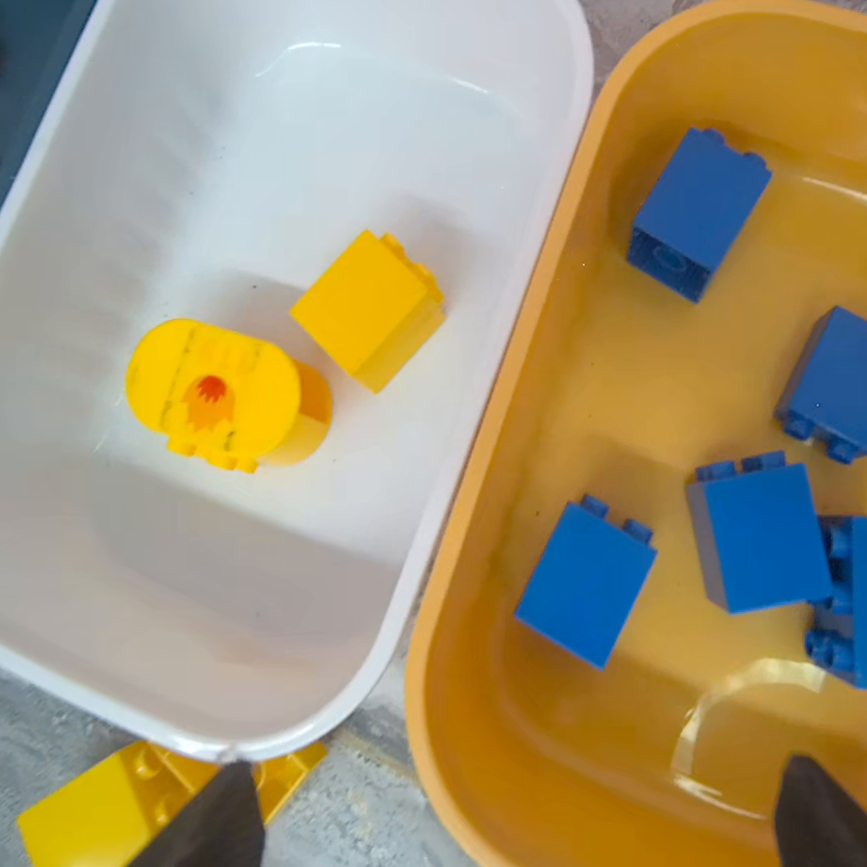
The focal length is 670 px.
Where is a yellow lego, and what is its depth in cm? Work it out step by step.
Position in the image: (371, 312)
Edges: (329, 356), (416, 264)
Size in pixels = √((416 - 329)² + (356 - 264)²) = 127 px
True size ≈ 4.1 cm
Distance = focal length · true size / size in pixels = 670 · 4.1 / 127 = 21.6 cm
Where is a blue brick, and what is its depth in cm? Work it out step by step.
Position in the image: (710, 187)
Edges: (653, 186), (737, 236)
Size in pixels = √((737 - 653)² + (236 - 186)²) = 98 px
True size ≈ 3.1 cm
Distance = focal length · true size / size in pixels = 670 · 3.1 / 98 = 21.2 cm
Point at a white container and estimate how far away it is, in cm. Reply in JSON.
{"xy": [331, 67], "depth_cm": 27.6}
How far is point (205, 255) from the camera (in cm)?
27.1
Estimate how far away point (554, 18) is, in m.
0.21
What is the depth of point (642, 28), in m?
0.27
